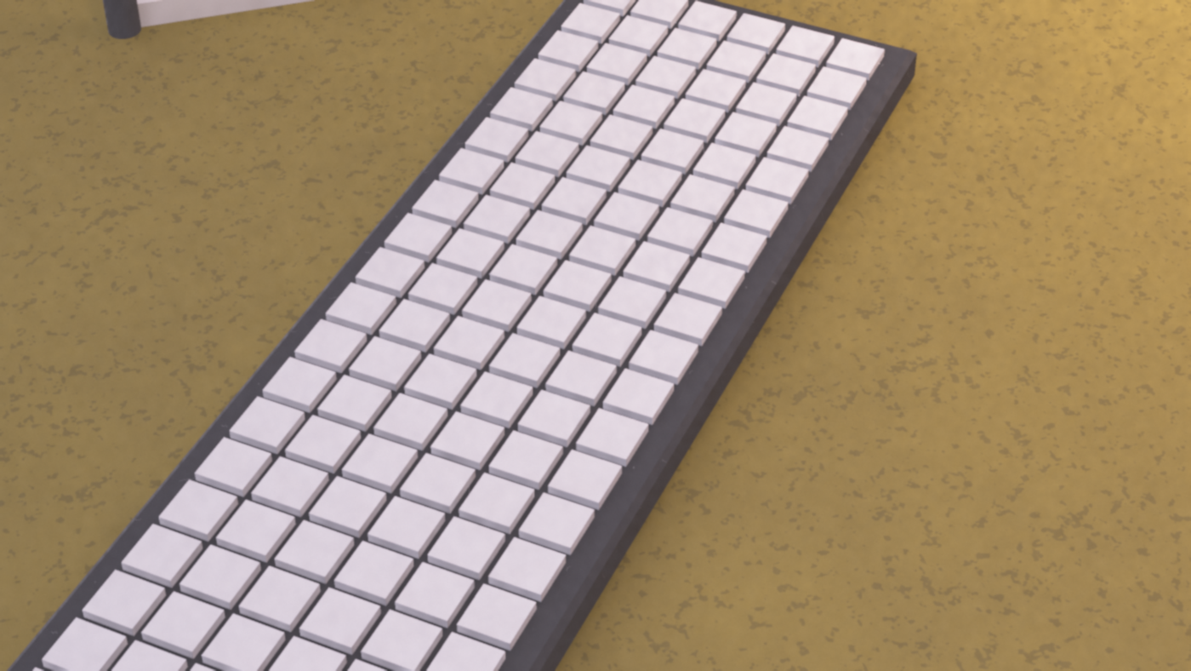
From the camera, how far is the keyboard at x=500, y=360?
around 69.4 cm
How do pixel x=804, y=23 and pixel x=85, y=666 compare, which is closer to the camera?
pixel x=85, y=666
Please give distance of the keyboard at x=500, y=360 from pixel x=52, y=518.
around 14.1 cm
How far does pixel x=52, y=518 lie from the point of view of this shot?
around 66.9 cm
